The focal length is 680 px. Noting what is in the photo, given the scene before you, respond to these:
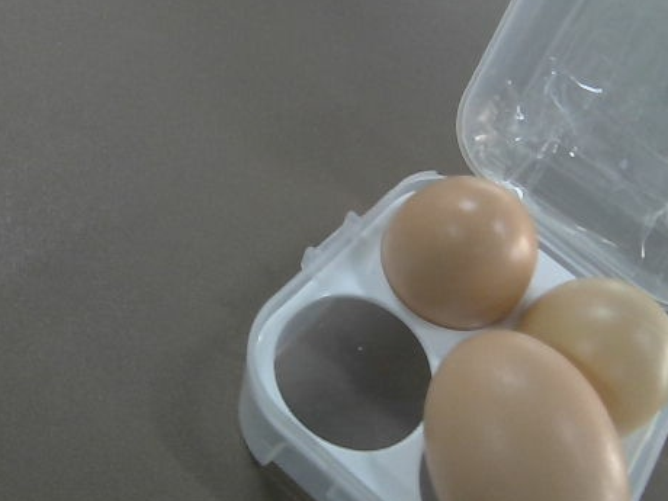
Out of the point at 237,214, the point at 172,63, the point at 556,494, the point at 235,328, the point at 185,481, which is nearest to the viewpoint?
the point at 556,494

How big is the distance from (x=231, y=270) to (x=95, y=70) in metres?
0.10

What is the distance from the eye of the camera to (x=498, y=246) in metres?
0.17

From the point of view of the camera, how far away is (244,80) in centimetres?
27.0

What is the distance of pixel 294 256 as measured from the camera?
0.23 m

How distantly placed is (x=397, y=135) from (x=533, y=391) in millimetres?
153

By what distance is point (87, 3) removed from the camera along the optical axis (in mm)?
275

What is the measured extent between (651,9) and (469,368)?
0.483 feet

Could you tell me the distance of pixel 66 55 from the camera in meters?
0.26

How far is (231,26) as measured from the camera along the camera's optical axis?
0.941 ft

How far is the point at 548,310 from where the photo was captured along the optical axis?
17.6 centimetres

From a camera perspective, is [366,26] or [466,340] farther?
[366,26]

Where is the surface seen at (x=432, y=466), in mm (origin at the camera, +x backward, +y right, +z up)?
(-148, 22, -48)

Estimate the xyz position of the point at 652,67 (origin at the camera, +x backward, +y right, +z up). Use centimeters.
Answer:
(-22.4, 10.8, 6.2)

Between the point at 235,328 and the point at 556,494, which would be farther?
the point at 235,328

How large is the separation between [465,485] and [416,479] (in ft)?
0.07

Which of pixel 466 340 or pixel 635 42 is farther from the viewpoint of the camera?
pixel 635 42

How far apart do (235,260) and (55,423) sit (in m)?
0.07

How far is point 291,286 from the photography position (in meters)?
0.19

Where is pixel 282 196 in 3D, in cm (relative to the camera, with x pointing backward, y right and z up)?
(-24.1, -1.8, 1.9)

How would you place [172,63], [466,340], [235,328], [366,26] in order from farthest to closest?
1. [366,26]
2. [172,63]
3. [235,328]
4. [466,340]

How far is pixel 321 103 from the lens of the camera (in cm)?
27.3

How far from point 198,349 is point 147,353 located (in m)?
0.01
